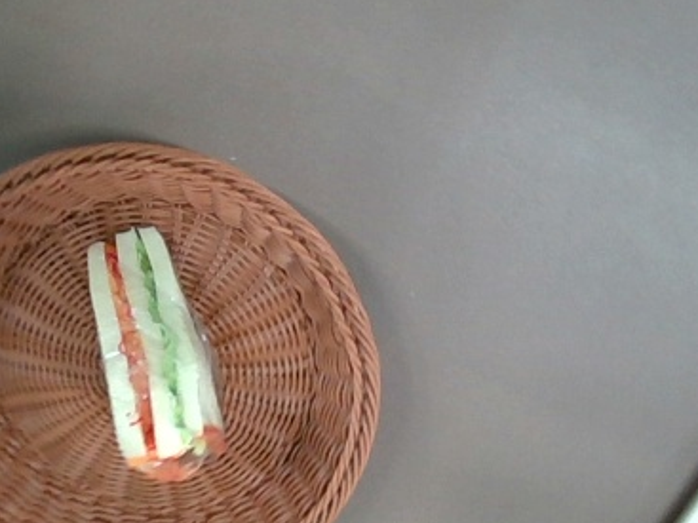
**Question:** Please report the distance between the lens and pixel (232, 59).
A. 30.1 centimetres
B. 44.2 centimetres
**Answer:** B. 44.2 centimetres

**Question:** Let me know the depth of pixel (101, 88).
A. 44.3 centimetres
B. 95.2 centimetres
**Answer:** A. 44.3 centimetres

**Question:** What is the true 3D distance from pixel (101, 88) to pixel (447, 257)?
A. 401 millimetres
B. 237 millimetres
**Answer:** B. 237 millimetres

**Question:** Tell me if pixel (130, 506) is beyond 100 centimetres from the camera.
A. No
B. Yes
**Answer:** A. No

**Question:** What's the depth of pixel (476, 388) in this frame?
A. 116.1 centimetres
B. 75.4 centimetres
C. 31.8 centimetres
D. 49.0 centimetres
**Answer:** D. 49.0 centimetres

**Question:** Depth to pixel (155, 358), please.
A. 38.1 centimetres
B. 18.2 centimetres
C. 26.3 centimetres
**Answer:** A. 38.1 centimetres

